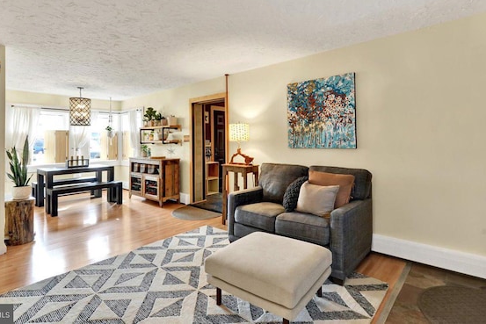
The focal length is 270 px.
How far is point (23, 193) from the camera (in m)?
3.503
